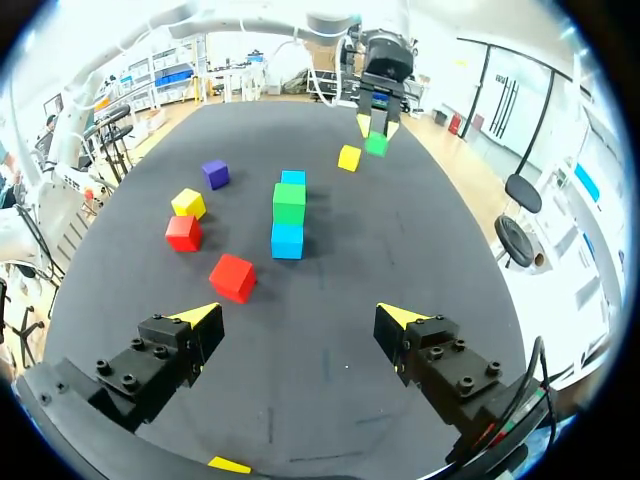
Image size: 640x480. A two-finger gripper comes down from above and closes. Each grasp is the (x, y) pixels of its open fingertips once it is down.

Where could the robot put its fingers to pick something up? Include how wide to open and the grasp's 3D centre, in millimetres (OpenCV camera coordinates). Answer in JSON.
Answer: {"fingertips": [[220, 313], [253, 258]], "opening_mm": 65, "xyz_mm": [-64, 49, 186]}

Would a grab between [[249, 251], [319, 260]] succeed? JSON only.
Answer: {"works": false, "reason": "misses"}

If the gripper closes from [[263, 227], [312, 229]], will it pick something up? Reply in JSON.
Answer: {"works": true}

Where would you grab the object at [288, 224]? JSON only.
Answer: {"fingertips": [[263, 221], [313, 224]]}

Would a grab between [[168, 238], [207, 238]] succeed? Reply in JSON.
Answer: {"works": true}

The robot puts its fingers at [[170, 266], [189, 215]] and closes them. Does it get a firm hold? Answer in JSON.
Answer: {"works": false, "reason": "blocked"}

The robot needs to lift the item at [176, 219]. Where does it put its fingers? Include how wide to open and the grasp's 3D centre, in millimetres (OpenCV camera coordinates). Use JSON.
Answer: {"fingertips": [[162, 240], [213, 236]], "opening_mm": 68, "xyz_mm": [-136, 7, 214]}

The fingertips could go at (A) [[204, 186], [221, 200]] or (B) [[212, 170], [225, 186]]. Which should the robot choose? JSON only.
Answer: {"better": "B", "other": "finger_hits_object"}

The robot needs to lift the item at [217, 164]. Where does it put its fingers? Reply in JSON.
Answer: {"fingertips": [[200, 185], [231, 171]]}

